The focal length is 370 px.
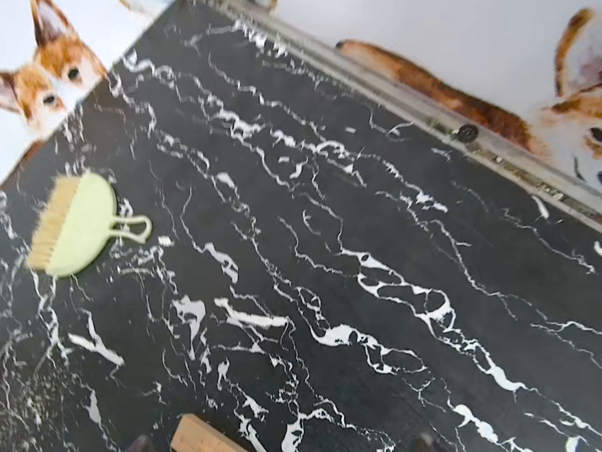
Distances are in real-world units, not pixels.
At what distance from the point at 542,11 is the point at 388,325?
22.2 centimetres

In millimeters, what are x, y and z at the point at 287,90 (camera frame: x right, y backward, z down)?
(-16, -398, -134)

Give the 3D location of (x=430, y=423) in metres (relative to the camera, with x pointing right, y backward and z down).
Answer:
(0.089, -0.251, 0.129)

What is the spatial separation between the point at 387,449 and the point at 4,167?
59.5cm

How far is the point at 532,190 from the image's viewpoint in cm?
28.8

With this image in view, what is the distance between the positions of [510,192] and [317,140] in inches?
6.77

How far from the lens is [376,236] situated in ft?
1.016

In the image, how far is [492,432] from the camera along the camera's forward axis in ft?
0.786

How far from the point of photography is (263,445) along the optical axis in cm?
27.6

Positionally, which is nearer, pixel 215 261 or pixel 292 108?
pixel 215 261

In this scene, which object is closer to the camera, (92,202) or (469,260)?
(469,260)

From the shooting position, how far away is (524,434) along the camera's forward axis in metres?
0.235

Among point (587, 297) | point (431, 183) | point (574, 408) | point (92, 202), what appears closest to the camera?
point (574, 408)

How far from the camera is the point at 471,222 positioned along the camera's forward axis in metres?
0.292

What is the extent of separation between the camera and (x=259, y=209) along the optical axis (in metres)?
0.354

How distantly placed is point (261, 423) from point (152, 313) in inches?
5.83

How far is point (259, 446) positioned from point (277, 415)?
2.6cm

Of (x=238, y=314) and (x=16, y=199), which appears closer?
(x=238, y=314)

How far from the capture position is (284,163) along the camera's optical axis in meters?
0.365

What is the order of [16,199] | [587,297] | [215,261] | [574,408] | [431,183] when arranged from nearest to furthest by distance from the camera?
[574,408], [587,297], [431,183], [215,261], [16,199]

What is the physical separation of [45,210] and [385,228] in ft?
1.308

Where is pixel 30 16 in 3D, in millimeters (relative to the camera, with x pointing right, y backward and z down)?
(-335, -448, -239)

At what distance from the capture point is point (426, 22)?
329 millimetres
